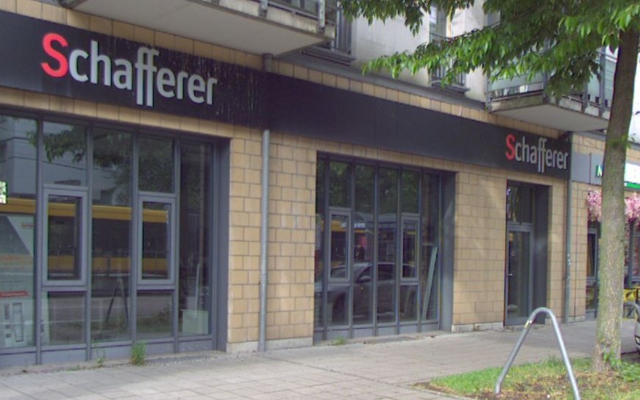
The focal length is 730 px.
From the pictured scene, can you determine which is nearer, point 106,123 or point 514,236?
point 106,123

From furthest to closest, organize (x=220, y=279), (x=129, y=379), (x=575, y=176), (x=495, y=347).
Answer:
(x=575, y=176)
(x=495, y=347)
(x=220, y=279)
(x=129, y=379)

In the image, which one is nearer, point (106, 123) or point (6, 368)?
point (6, 368)

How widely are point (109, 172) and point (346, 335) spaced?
28.7ft

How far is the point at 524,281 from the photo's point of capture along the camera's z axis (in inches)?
691

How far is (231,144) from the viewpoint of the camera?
10.4 meters

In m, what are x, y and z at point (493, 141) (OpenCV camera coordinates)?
(3.36, -1.07, 14.46)

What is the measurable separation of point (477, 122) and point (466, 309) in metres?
3.40

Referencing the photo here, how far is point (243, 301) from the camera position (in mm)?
10379

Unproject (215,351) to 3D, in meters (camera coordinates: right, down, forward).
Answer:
(-1.48, 2.08, 10.22)

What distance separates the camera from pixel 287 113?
10899mm

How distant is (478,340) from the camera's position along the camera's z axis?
40.6 feet

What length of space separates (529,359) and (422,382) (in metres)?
2.40

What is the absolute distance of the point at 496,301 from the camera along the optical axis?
14.7 m

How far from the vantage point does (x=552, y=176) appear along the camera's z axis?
1627cm

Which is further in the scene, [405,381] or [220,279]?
[220,279]

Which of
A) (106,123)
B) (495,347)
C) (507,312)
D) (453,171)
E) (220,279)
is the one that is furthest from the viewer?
(507,312)

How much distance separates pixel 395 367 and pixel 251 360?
1873 millimetres

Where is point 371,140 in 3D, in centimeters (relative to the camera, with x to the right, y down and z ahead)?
(84, -92, 1222)

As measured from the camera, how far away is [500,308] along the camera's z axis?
14753 millimetres

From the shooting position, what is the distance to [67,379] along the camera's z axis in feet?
25.3

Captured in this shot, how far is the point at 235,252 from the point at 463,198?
5445 mm

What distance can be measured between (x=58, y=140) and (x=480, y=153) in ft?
26.5
